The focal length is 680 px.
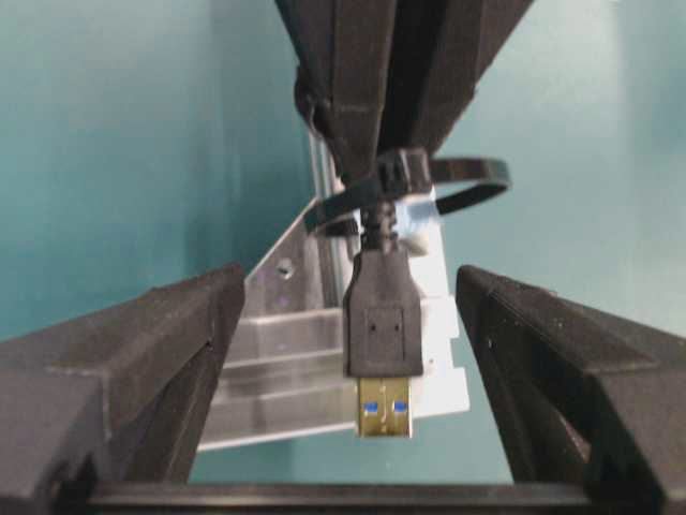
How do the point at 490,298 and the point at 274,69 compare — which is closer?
the point at 490,298

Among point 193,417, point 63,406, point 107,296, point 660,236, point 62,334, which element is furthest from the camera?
point 660,236

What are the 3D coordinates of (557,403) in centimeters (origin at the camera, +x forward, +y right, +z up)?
(10.9, 3.6, -2.4)

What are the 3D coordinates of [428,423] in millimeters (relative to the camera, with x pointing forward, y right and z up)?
(203, 29, -50)

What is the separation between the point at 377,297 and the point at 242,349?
43 millimetres

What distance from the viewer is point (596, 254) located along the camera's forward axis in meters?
0.22

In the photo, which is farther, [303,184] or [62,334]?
[303,184]

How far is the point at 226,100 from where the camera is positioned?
0.21 m

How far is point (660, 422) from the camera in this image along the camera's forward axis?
8.8 cm

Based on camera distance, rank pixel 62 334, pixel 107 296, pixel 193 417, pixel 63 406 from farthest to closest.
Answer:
pixel 107 296, pixel 193 417, pixel 62 334, pixel 63 406

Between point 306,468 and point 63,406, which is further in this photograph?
point 306,468

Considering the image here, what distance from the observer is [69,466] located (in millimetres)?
81

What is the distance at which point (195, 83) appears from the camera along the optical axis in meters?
0.21

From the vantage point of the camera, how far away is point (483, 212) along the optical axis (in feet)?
0.70

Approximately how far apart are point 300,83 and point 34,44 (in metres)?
0.11

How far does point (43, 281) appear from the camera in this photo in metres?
0.19

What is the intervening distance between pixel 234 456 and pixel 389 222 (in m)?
0.09

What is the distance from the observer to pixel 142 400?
0.333 feet

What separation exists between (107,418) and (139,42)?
14.6cm

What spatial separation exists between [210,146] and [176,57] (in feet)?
0.10

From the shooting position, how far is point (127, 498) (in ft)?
0.27

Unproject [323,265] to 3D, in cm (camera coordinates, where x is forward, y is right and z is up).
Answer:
(17.8, -0.2, -0.3)

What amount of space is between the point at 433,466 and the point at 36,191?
0.14m
